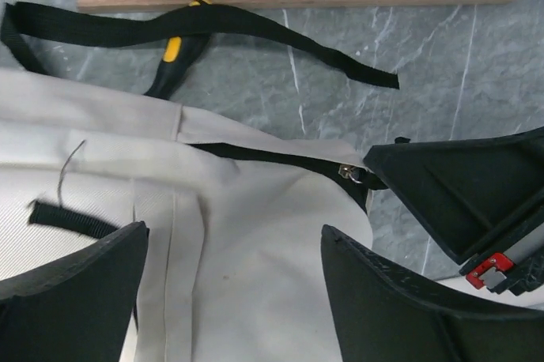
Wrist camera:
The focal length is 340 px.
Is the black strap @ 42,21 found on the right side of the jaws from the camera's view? no
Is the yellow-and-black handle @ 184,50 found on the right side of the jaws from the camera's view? no
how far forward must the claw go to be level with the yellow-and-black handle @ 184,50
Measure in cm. 19.5 centimeters
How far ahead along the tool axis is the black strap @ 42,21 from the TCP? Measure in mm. 201 millimeters
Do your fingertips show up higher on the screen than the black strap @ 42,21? no
